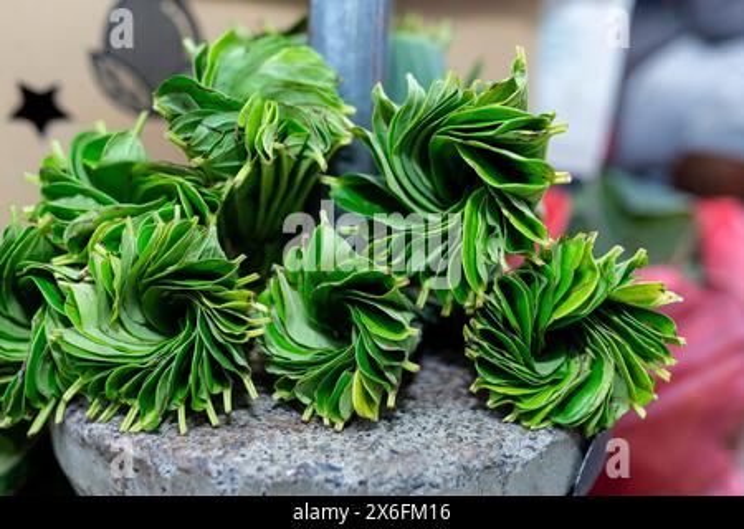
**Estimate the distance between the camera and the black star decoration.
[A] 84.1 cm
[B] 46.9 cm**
[A]

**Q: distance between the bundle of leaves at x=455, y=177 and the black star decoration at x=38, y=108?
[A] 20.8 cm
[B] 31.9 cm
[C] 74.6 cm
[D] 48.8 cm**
[B]

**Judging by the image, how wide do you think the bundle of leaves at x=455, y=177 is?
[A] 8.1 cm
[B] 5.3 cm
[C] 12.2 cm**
[C]

